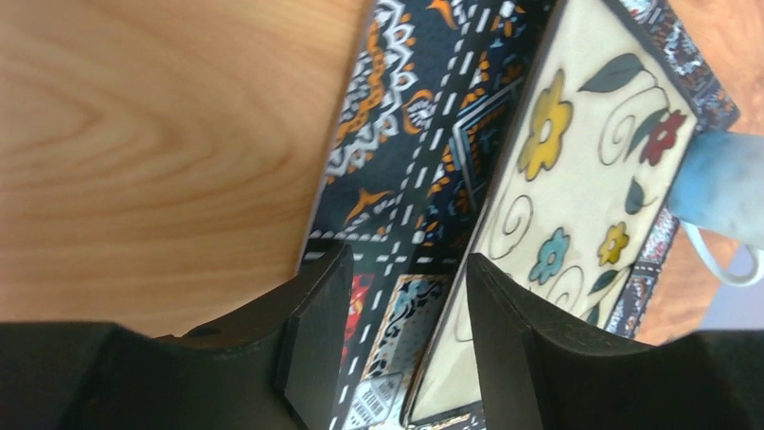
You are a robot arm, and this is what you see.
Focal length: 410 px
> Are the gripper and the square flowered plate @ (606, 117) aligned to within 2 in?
no
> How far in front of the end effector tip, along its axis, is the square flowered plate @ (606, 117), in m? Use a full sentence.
Measured along the approach axis, the fingertips are short of the square flowered plate @ (606, 117) by 0.098 m.
